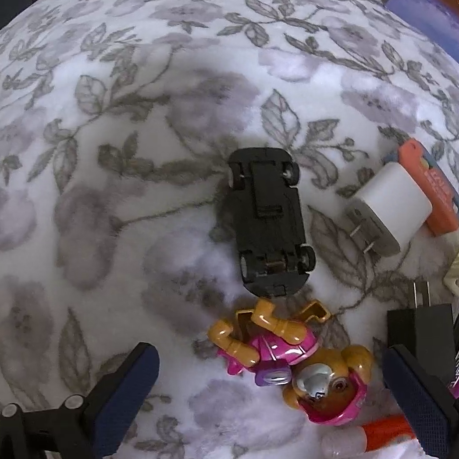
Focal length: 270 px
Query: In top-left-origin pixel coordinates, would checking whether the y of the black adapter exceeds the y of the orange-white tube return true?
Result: No
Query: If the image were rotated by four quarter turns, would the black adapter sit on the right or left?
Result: Right
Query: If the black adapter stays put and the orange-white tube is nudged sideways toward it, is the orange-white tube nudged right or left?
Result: Right
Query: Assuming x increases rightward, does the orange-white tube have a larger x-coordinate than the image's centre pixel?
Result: Yes
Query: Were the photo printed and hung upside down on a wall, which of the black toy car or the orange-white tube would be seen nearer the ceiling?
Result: The orange-white tube
